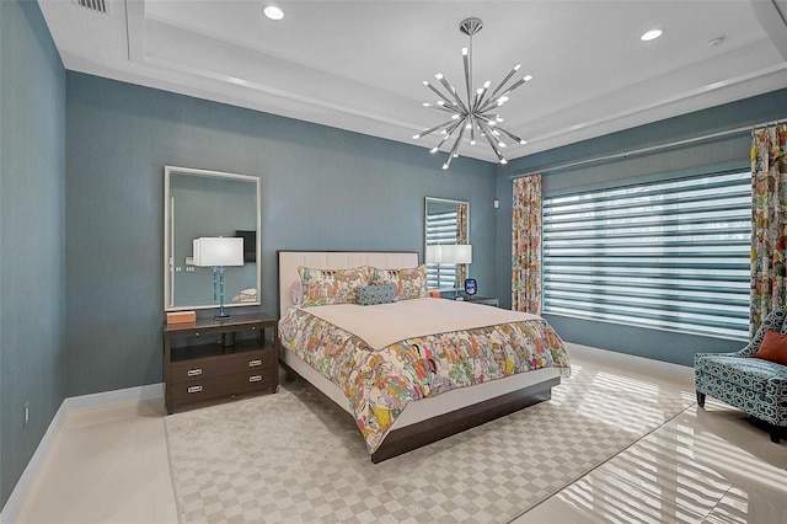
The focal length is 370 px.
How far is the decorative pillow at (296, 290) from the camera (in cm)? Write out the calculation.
Edges: (296, 278), (296, 305)
Physical size ≈ 29.3 cm
Size in the image = 305 - 278 = 27 px
Distance = focal length × physical size / size in the image = 370 × 29.3 / 27 = 401.5 cm
